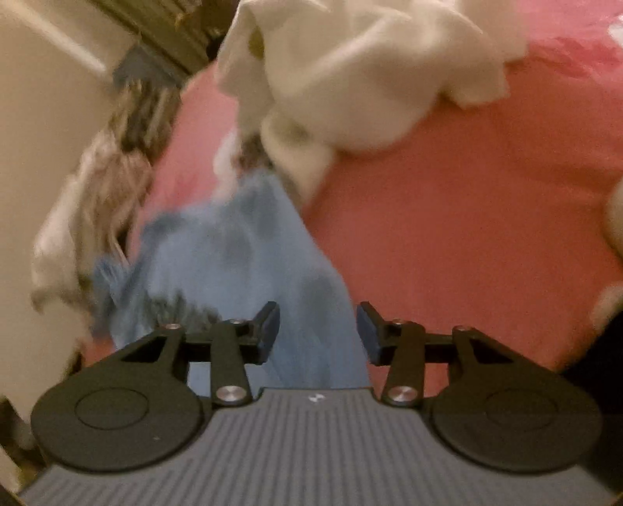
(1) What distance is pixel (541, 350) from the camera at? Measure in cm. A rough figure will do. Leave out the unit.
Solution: 13
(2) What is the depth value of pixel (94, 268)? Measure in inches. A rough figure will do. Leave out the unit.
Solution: 16
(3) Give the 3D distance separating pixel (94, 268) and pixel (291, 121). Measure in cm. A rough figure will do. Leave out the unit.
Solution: 42
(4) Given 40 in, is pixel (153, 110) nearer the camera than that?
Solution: Yes.
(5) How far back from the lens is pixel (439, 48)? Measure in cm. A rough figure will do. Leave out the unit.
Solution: 17
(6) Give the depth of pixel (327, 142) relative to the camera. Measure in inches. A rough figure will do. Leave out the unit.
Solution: 9
